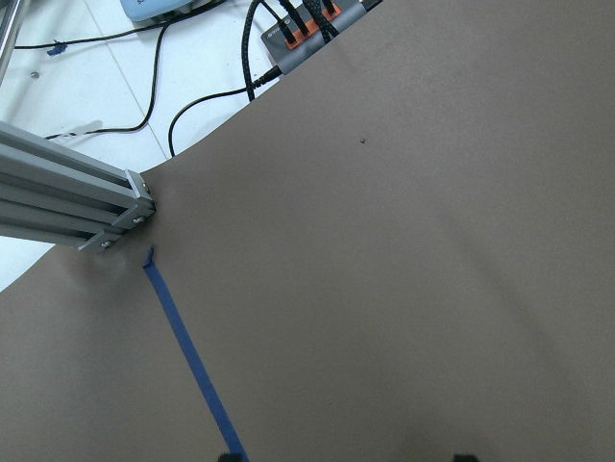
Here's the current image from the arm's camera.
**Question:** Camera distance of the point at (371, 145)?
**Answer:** That's 305 millimeters.

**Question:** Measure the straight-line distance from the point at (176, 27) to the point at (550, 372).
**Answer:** Around 489 millimeters.

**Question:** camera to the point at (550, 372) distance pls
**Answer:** Estimated at 253 millimeters.

